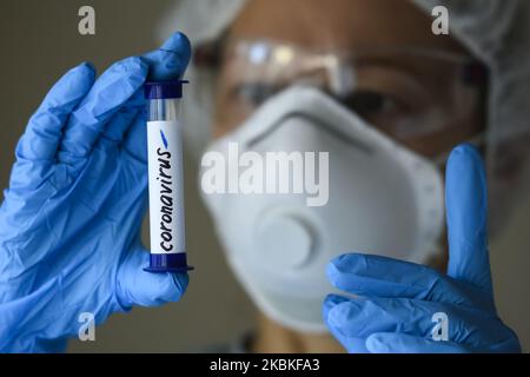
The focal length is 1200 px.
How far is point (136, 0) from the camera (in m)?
0.920
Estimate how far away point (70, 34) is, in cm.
89.3
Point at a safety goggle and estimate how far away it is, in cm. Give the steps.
Position in the image: (360, 83)
Opposite edges: (222, 68), (483, 94)
Size in the image = √((483 - 222)² + (94 - 68)²) = 262 px
True size ≈ 15.3 cm
Depth = focal length · true size / size in the image = 1200 · 15.3 / 262 = 70.1 cm
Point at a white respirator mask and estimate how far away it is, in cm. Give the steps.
Position in the image: (325, 206)
Opposite edges: (212, 213), (441, 185)
Size in the image = √((441 - 212)² + (213 - 185)²) = 231 px
True size ≈ 13.1 cm
Depth = focal length · true size / size in the image = 1200 · 13.1 / 231 = 68.1 cm
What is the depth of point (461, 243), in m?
0.535
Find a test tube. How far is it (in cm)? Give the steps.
Position in the image: (166, 177)
Opposite edges: (161, 83), (169, 271)
Size in the image = √((169 - 161)² + (271 - 83)²) = 188 px
True size ≈ 7.9 cm
Depth = focal length · true size / size in the image = 1200 · 7.9 / 188 = 50.4 cm
